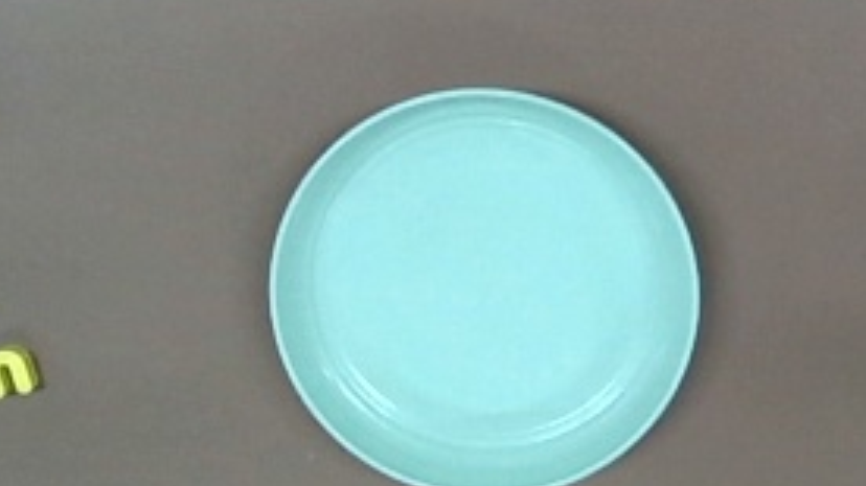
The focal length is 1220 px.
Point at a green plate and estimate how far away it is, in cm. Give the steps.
Pixel: (484, 290)
Endpoints: (334, 142), (635, 444)
Span in pixels = √((635 − 334)² + (444 − 142)²) = 426 px
Physical span ≈ 20.0 cm
Distance from the camera = focal length × physical span ÷ span in pixels = 1220 × 20.0 ÷ 426 = 57.3 cm
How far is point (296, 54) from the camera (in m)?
0.568
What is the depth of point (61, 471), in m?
0.617
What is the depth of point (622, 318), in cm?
57.9
